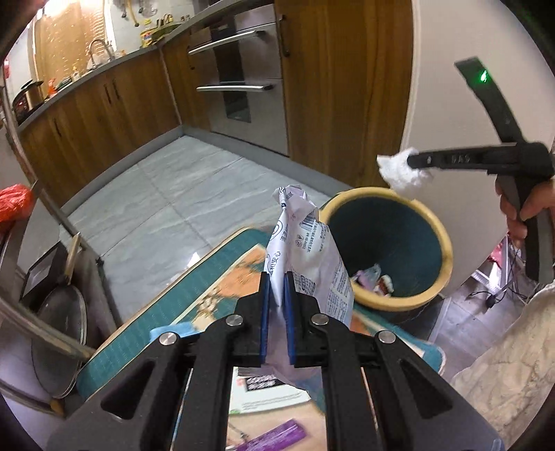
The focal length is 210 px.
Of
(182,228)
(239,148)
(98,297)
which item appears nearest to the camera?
(98,297)

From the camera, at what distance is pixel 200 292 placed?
323 millimetres

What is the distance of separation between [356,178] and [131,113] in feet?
4.67

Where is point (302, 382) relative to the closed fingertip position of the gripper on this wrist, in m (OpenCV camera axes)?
(0.017, 0.061, -0.025)

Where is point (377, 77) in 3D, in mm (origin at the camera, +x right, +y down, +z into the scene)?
(246, -360, 374)

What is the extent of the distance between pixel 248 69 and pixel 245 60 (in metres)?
0.04

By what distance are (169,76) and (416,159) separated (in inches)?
61.50

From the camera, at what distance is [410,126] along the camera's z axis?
0.32 meters

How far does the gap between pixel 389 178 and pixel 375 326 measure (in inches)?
7.92

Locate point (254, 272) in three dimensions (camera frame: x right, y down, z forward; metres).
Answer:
(-0.033, 0.072, 0.337)

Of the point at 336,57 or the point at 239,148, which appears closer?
the point at 336,57

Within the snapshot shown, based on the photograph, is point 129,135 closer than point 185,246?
No

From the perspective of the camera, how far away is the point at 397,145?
1.506ft

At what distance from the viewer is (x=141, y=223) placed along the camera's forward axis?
81.4 centimetres

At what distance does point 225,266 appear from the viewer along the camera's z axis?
0.35 meters

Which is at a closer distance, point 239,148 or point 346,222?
point 346,222

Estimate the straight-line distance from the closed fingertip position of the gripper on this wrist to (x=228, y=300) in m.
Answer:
0.21

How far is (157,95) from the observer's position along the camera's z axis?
3.633 feet

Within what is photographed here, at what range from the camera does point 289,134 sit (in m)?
0.72

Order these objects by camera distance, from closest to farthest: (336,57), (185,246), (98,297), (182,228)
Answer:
1. (336,57)
2. (98,297)
3. (185,246)
4. (182,228)

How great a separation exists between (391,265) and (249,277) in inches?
14.46

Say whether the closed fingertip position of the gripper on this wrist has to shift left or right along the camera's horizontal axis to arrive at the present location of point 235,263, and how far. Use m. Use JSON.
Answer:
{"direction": "left", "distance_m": 0.066}

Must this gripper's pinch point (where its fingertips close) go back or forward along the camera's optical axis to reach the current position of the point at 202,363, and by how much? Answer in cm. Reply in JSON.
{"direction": "back", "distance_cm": 7.8}

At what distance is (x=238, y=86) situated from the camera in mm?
672

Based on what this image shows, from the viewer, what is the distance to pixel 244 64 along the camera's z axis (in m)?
0.63

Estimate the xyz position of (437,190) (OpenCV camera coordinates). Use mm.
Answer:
(340, -78, 347)

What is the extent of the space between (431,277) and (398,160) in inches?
9.14
